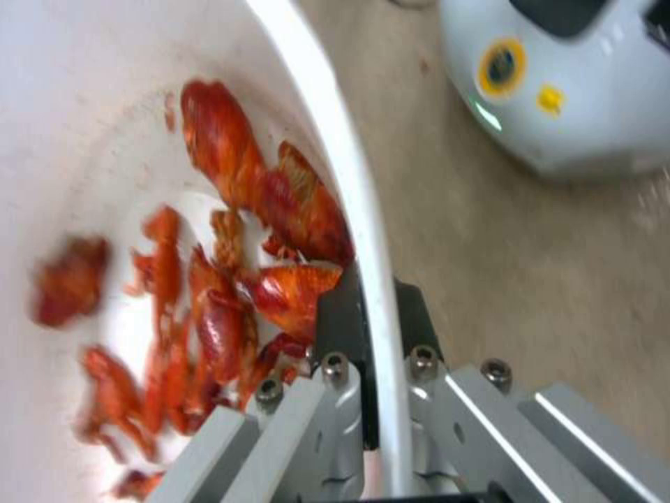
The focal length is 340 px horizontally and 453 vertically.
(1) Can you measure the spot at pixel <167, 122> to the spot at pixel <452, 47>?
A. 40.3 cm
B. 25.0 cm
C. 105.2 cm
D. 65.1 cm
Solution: D
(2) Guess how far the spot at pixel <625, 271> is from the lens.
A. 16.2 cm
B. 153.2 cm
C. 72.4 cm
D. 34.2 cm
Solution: C
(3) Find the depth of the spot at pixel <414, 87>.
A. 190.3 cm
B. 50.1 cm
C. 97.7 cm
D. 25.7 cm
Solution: C
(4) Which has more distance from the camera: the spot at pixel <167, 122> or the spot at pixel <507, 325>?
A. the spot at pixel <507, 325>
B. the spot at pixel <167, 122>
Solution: A
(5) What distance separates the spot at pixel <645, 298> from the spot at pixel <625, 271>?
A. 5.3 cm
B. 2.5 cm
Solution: A
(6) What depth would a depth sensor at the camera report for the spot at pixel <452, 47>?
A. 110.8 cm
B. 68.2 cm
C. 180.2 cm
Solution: B
